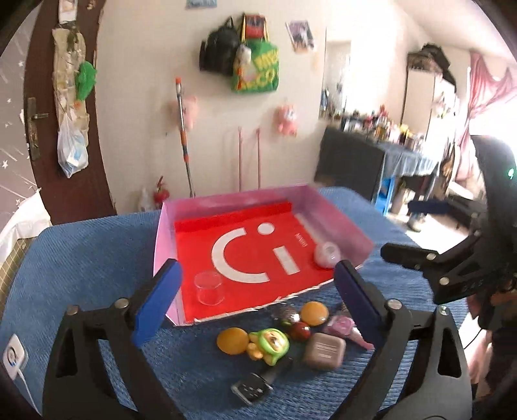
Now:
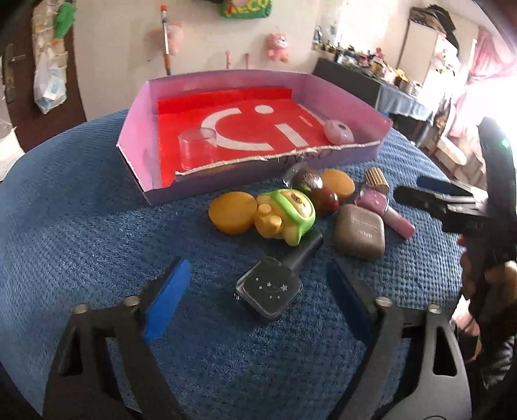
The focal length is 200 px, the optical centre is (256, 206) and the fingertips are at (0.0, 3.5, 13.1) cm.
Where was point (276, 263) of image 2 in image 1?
[256, 377]
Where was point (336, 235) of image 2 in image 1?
[305, 355]
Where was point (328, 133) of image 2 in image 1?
[317, 259]
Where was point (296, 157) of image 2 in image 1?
[279, 303]
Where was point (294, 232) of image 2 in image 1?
[270, 359]
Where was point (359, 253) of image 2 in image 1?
[318, 368]
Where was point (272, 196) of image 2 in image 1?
[257, 336]
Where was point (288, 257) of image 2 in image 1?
[267, 371]
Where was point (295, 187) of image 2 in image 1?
[279, 322]
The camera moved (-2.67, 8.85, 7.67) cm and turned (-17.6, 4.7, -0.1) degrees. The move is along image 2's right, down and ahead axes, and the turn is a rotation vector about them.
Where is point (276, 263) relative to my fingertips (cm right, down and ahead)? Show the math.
Match in image 1: (256, 377)
Lens distortion: significant, but it mostly cancels in the depth
Corrected for the turn = (256, 377) rotated by (17.6, -4.7, 0.1) degrees = (241, 291)
Disparity in x = 241 - 276 = -35 px
Pixels from centre = 241 - 256 = -15 px
Depth = (focal length · move right - pixels from centre · move ahead) / disparity = (200 · (-2.67) - (-15) · 7.67) / (-35) = (-534 - (-115.05)) / (-35) = -418.95 / (-35) = 12.0 cm
Right of the camera = (x - centre x) · depth / focal length = (276 - 256) · 12.0 / 200 = 1.2 cm
Down from the camera = (y - centre y) · depth / focal length = (263 - 206) · 12.0 / 200 = 3.4 cm
Offset = (right, down, depth) - fingertips = (1.2, 3.4, 12.0) - (0.0, 3.5, 13.1) = (1.2, -0.1, -1.1) cm
Between the fingers? yes
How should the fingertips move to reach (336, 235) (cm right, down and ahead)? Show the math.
Match in image 1: (305, 355)
Lens distortion: too large to triangulate
Depth by eye ≈ 14.9 cm
Right of the camera ≈ 6.4 cm
Down from the camera ≈ 2.3 cm
Offset = (right, down, depth) - fingertips = (6.4, 2.3, 14.9) - (0.0, 3.5, 13.1) = (6.4, -1.2, 1.8) cm
Between the fingers? no
